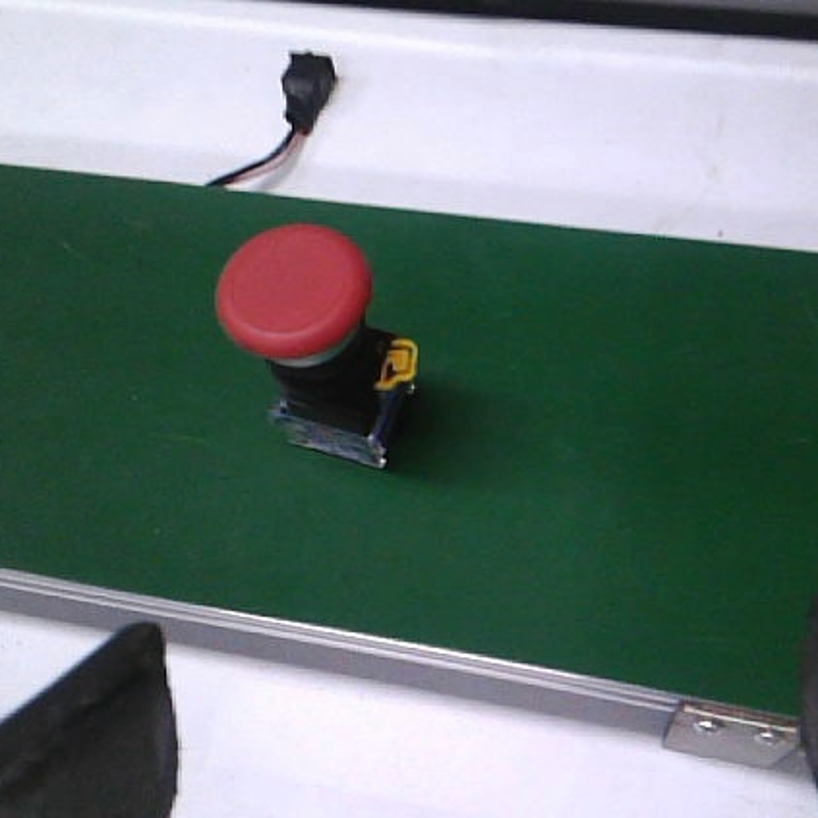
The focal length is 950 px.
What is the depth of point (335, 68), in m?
0.46
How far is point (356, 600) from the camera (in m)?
0.27
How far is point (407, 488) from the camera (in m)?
0.28
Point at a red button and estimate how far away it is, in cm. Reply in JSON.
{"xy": [294, 287], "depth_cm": 21.6}
